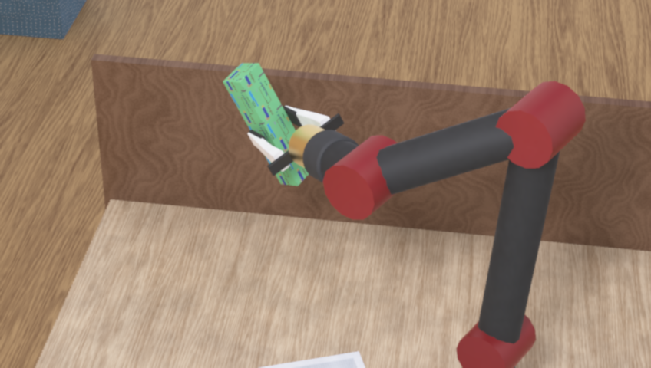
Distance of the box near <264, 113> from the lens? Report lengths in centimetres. 192 cm
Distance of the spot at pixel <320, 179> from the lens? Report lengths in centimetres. 178 cm
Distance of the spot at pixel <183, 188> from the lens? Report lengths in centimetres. 238 cm
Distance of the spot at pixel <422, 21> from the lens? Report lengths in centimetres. 488 cm
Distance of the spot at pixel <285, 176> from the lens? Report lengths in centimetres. 198 cm
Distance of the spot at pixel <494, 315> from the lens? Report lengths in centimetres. 182 cm
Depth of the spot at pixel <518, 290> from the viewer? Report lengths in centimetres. 179 cm
